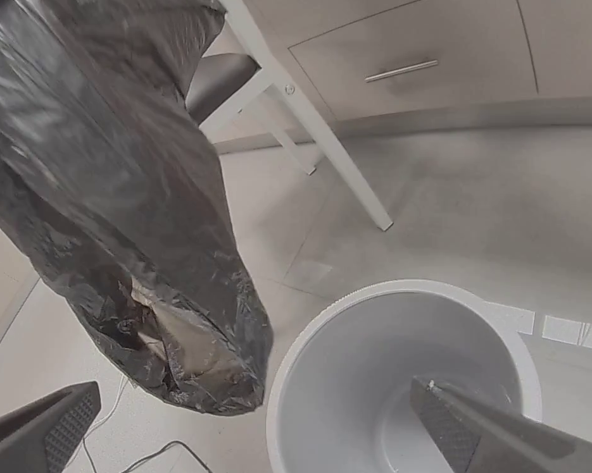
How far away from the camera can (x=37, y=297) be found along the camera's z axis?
5.974ft

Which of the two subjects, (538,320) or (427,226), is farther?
(427,226)

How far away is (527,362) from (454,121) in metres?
0.618

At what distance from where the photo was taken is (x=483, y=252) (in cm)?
52.1

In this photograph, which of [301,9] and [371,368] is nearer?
[371,368]

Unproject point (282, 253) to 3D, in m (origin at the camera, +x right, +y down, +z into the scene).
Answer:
(-0.033, 0.041, 0.795)

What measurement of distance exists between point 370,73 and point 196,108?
393 millimetres

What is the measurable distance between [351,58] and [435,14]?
196 mm

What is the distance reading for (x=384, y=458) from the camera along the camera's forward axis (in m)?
0.411

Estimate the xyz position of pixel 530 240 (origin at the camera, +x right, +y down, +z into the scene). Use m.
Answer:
(0.384, 0.010, 0.483)

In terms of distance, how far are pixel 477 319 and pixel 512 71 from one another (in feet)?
1.480

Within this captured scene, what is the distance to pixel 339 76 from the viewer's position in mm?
659

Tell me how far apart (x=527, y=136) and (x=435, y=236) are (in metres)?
0.290

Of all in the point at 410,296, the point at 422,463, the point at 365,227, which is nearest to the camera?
the point at 410,296

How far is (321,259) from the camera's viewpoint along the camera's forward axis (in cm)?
71.6

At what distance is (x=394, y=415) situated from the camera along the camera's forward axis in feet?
1.482

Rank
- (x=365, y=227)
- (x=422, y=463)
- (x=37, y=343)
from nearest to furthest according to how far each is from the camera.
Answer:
(x=422, y=463) < (x=365, y=227) < (x=37, y=343)

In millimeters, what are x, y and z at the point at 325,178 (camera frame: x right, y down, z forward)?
(81, -153, 866)

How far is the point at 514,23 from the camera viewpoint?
393 mm

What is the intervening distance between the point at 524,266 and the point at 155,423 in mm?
832

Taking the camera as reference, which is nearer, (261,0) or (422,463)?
(422,463)

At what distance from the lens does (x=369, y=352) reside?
0.377 m

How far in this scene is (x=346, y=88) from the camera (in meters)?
0.681
